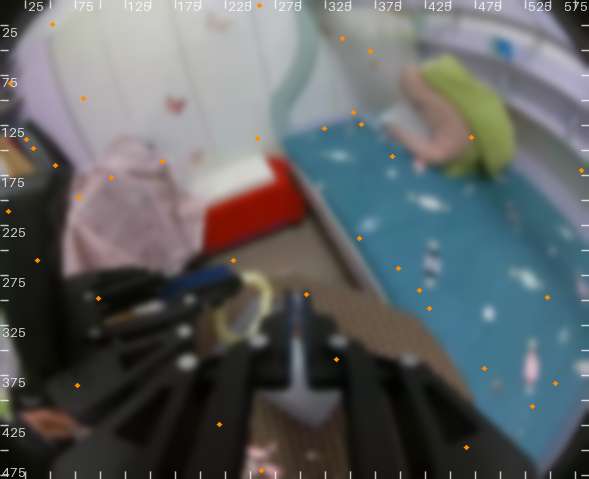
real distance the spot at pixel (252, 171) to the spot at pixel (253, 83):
515 millimetres
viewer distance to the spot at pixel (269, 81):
1042 millimetres
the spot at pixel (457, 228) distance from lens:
667 millimetres
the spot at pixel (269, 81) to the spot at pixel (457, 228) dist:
1178 millimetres
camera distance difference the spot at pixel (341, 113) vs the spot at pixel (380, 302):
1008 millimetres
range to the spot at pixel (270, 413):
216 millimetres
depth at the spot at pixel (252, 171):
1207 millimetres
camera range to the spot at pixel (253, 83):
1029 millimetres
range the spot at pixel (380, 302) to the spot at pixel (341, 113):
1373 millimetres
